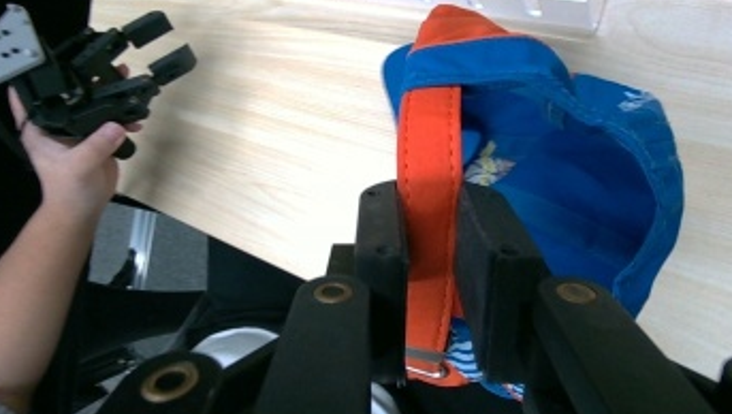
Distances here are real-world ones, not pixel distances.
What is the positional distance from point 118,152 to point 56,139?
0.075 m

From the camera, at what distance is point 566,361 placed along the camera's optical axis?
0.060m

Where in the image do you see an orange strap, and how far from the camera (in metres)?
(427, 178), 0.115 metres

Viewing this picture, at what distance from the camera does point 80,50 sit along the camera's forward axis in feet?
1.349

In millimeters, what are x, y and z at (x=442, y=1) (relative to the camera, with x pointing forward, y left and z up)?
(312, -53, 142)

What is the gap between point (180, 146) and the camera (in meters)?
0.501

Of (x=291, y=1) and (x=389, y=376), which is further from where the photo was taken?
(x=291, y=1)

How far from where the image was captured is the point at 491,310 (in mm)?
77

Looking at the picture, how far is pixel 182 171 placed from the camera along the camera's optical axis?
1.648ft

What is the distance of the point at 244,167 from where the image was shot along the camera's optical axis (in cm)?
45.7

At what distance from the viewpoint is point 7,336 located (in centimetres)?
43.9

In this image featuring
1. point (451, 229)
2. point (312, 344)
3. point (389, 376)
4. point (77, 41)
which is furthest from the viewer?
point (77, 41)

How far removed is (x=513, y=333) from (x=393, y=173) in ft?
0.983

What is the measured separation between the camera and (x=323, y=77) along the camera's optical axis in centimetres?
40.2

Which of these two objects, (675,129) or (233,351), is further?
(233,351)

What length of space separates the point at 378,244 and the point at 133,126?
45.3cm

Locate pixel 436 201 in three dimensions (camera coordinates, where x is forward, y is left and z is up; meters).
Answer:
(0.115, -0.018, 0.001)

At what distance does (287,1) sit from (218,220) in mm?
225
